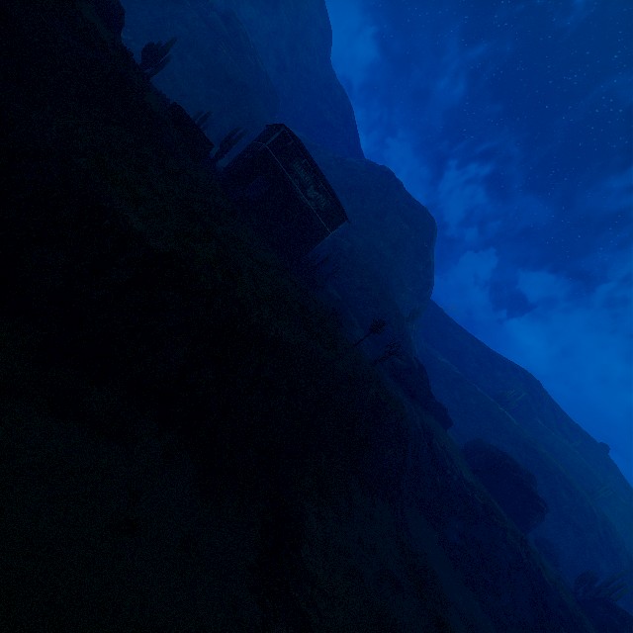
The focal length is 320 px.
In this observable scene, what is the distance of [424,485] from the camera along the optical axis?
94.8ft

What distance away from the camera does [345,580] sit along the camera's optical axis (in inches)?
499

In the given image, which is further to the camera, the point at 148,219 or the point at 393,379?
the point at 393,379

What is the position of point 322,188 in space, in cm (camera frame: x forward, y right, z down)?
(2938, 60, -1189)

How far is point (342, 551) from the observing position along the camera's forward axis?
13.9 metres

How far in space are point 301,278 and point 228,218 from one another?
1119 cm

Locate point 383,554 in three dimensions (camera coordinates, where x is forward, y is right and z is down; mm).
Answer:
(16750, 3533, 12589)

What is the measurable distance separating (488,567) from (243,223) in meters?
33.0

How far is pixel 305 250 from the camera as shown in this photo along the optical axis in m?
31.8

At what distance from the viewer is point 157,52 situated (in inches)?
1005

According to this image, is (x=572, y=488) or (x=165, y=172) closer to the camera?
(x=165, y=172)

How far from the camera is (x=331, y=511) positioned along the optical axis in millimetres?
15617

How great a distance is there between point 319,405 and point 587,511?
198 ft

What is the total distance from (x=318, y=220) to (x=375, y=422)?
1927 centimetres

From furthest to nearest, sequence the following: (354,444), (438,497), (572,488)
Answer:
(572,488) > (438,497) > (354,444)

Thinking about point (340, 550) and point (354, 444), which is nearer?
point (340, 550)

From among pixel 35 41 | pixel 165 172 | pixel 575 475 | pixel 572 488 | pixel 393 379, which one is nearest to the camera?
pixel 35 41

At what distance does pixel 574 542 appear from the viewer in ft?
155

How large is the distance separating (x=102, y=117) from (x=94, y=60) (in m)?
2.47

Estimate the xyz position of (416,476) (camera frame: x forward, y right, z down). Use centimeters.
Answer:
(2869, 910, 1448)

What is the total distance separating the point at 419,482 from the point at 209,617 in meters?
24.1

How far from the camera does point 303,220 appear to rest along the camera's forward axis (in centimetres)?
3025

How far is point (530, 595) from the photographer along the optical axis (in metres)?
25.4
